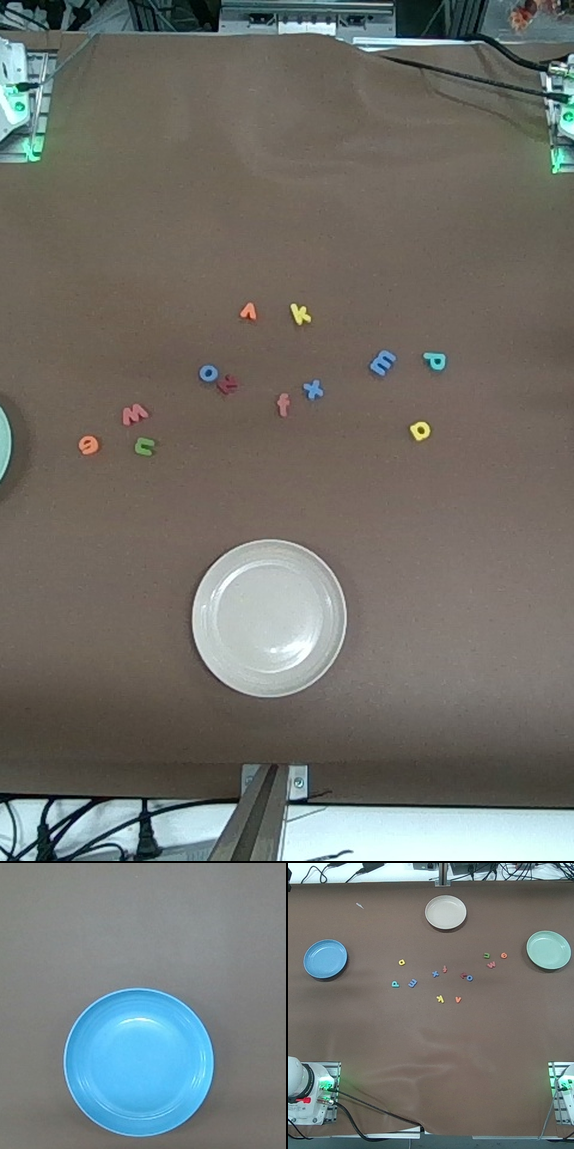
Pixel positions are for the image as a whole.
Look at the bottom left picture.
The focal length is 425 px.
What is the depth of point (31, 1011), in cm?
57.3
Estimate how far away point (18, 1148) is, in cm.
60.1
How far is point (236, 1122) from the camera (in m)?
0.592
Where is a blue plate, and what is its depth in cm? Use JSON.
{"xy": [138, 1062], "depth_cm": 57.4}
